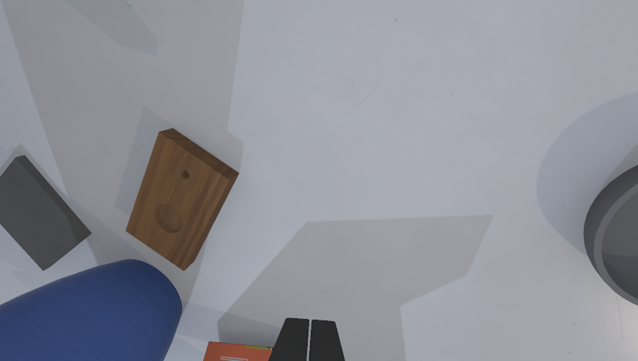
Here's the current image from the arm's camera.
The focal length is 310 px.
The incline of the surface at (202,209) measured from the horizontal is 0°.
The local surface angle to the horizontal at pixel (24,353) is 86°.
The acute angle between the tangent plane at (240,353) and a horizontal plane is 57°.
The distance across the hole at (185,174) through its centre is 0.5 centimeters.
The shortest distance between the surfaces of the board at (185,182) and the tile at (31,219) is 4.3 centimeters.
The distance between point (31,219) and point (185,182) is 13.8 centimeters.
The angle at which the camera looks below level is 65°.
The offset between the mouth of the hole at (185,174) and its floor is 0.5 centimeters.
